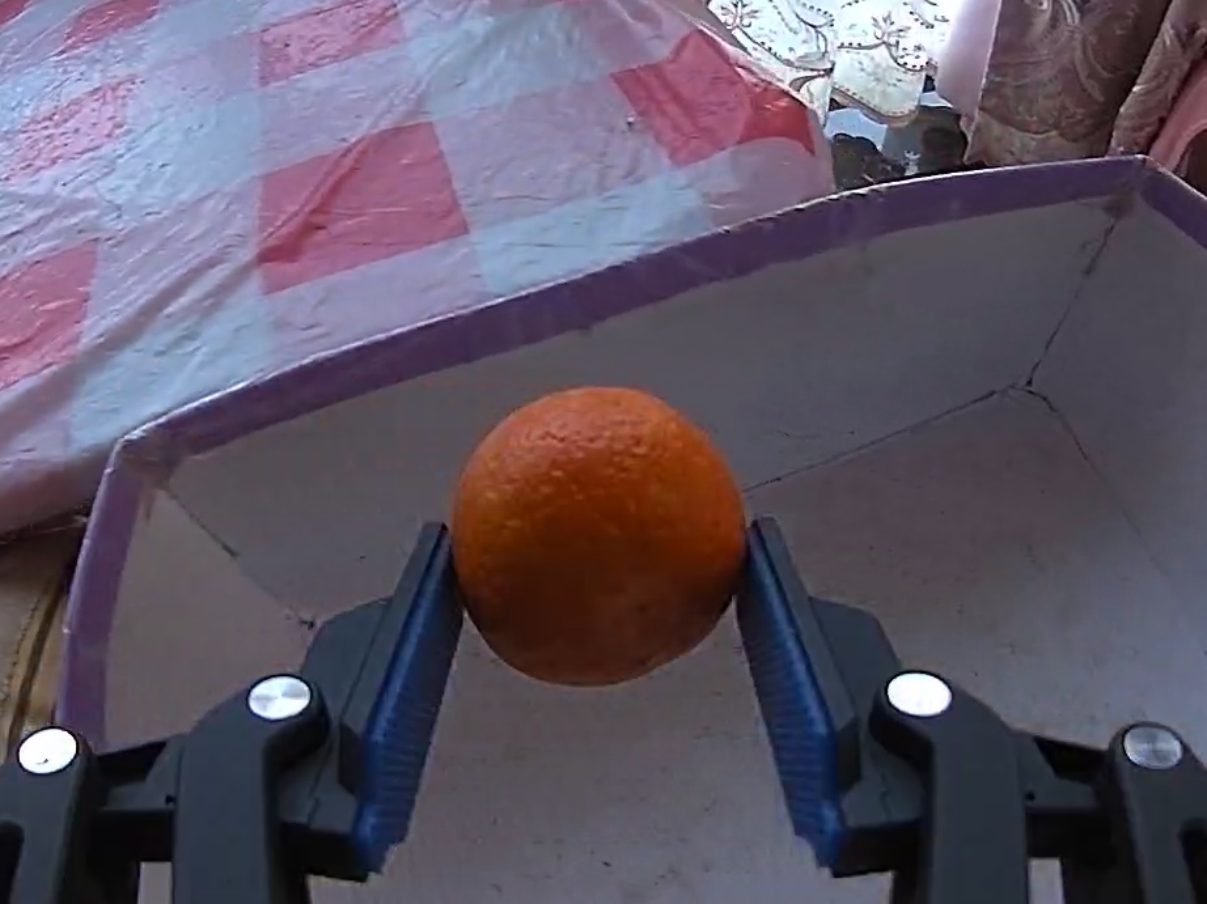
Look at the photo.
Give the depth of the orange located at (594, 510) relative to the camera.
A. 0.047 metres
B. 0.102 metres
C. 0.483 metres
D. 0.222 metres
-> B
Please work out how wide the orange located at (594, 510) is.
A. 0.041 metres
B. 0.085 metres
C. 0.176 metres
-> A
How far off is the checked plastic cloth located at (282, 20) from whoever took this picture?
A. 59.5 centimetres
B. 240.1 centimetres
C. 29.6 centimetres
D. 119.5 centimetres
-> C
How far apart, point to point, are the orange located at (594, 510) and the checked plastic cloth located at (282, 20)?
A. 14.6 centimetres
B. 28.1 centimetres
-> B
